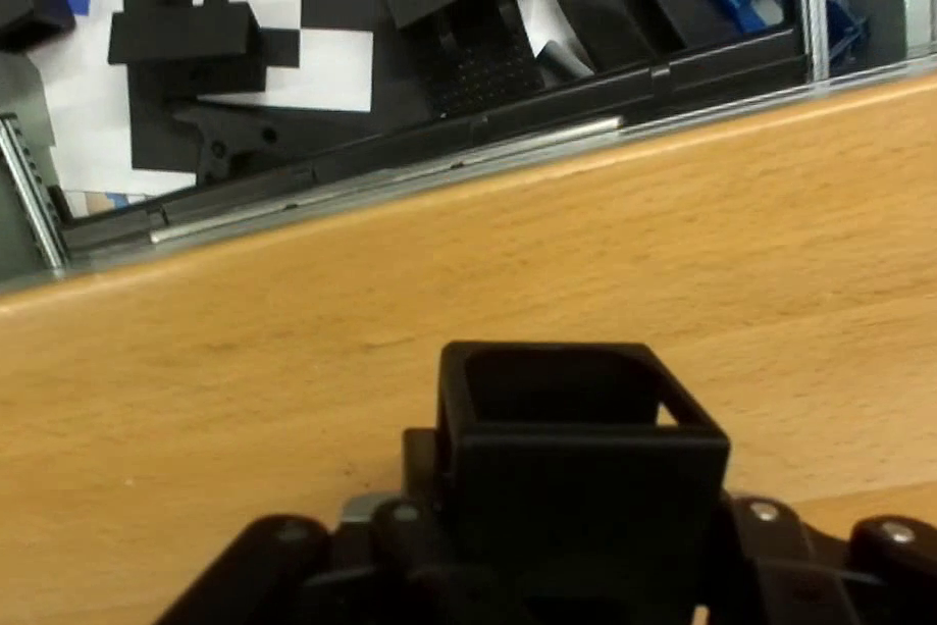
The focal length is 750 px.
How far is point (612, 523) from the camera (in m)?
0.124
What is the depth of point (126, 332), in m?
0.238
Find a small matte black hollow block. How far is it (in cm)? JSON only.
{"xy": [194, 42], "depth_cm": 39.1}
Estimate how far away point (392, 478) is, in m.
0.245
